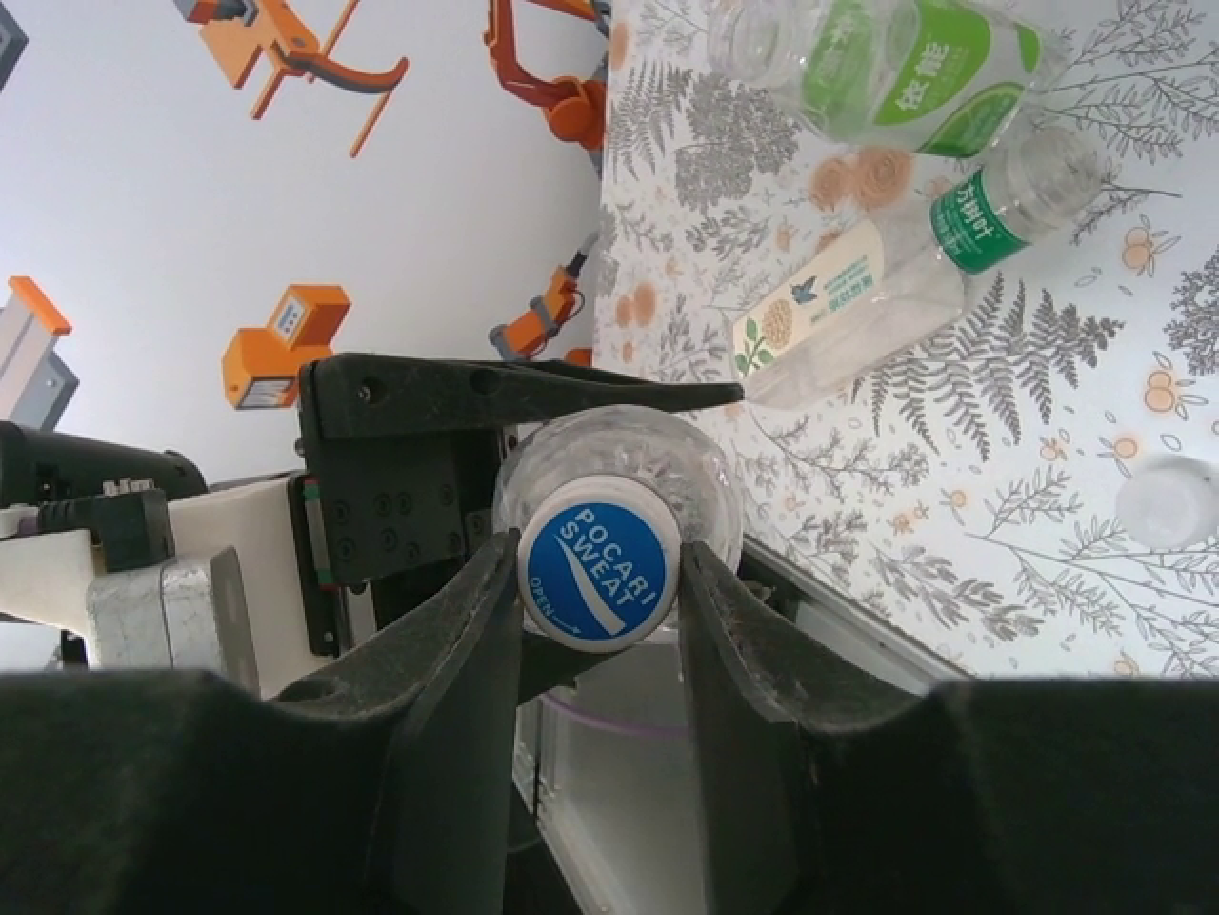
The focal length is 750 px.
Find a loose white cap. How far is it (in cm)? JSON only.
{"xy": [1168, 502], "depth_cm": 30.2}
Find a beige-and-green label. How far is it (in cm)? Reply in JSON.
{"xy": [816, 302], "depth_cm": 39.1}
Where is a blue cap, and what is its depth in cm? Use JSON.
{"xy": [600, 561], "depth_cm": 13.2}
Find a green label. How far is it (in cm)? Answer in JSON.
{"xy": [938, 73], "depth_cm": 29.6}
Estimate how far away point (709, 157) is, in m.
0.570
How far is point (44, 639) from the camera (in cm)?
68.7
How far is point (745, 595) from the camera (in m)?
0.109
